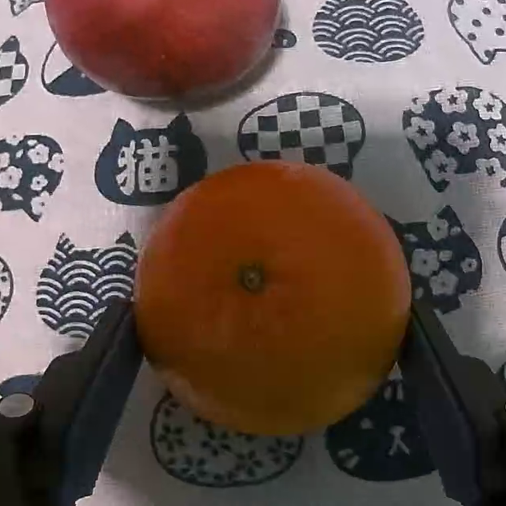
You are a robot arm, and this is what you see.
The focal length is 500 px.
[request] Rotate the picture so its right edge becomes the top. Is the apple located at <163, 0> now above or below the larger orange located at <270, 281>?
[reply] below
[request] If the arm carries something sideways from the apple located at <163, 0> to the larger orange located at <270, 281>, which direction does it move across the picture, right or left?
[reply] right
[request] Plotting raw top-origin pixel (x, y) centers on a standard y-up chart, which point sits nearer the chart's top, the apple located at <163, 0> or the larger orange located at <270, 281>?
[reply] the larger orange
